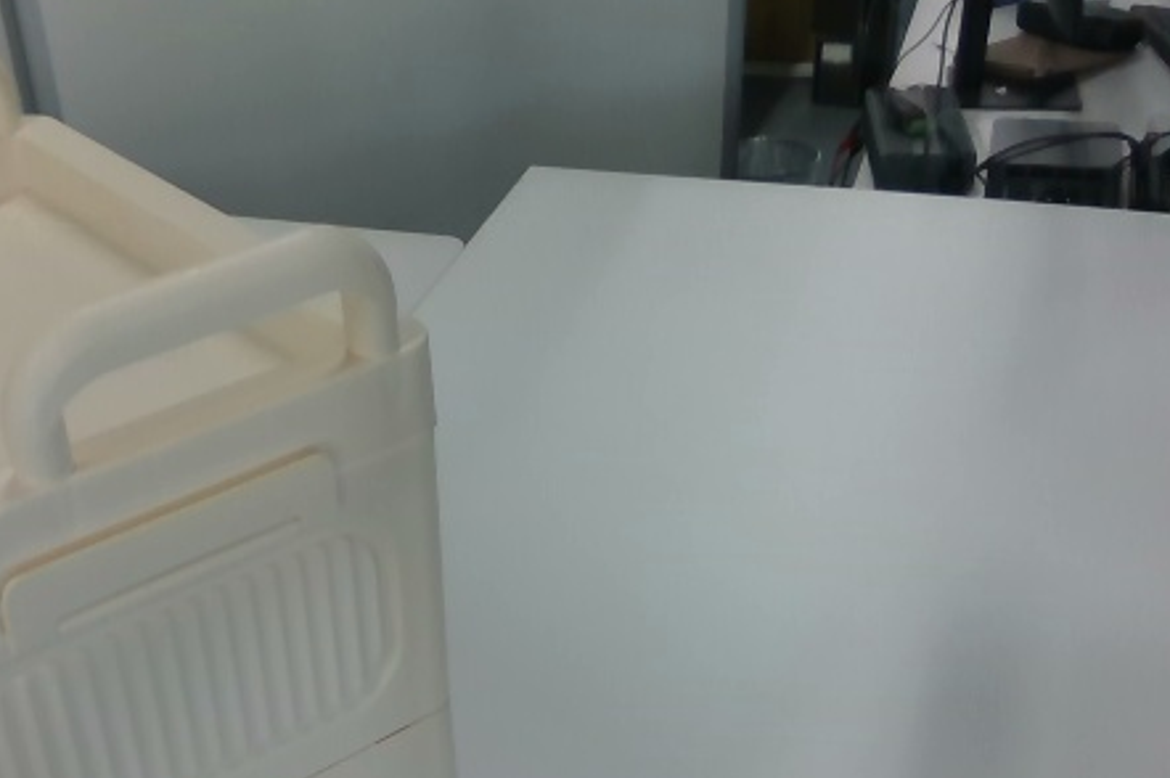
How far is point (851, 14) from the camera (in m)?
0.917
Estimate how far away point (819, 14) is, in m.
0.925
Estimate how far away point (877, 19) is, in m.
1.026
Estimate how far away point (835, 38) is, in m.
0.928
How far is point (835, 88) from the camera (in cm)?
96.3
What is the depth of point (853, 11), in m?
0.916
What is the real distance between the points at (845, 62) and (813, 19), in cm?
3.7
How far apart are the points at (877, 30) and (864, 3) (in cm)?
9.9
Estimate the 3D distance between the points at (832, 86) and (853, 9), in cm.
5.6
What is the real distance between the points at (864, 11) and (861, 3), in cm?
0.5
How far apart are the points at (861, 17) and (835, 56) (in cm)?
2.7
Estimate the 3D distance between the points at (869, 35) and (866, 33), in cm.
0.2
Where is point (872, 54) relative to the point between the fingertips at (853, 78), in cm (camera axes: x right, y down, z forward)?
2.0, -2.5, 3.0
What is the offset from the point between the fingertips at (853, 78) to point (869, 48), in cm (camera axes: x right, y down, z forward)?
1.8, -2.8, 2.9
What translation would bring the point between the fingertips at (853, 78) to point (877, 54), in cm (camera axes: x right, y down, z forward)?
2.3, -2.5, 2.9
